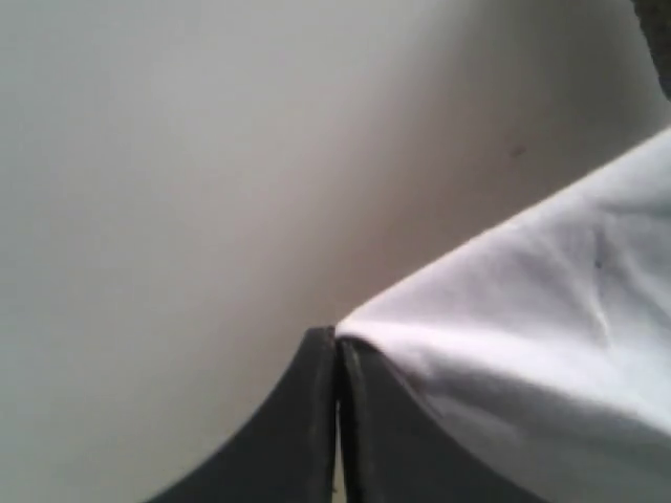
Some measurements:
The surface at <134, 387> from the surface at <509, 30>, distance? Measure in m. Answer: about 0.544 m
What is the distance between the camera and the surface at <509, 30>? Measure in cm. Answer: about 50.2 cm
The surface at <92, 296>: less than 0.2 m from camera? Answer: nope
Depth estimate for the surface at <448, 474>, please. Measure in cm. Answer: about 6.4 cm
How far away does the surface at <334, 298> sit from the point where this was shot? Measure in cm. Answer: about 62.6 cm
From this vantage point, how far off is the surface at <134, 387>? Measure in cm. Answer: about 58.2 cm
